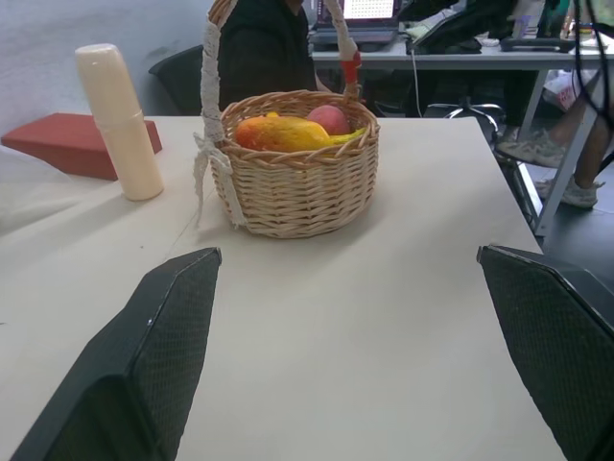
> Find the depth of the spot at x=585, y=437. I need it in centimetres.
The spot at x=585, y=437 sits about 6.3 centimetres away.
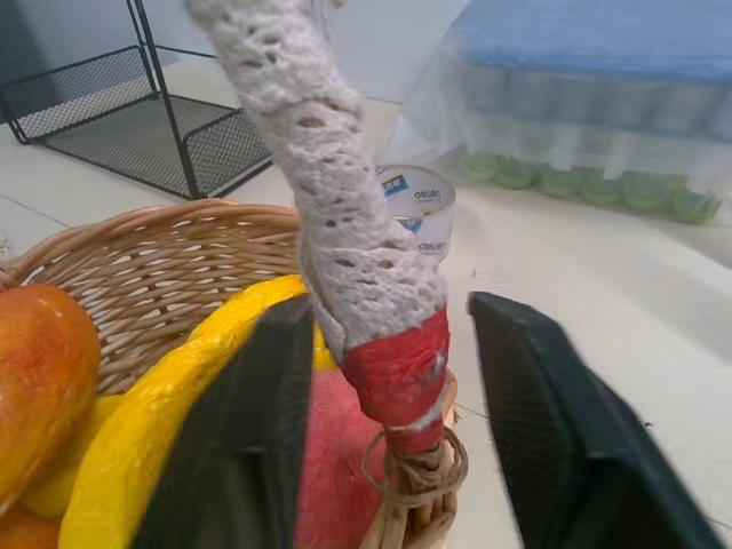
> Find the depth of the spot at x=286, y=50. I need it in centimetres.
The spot at x=286, y=50 sits about 7.8 centimetres away.
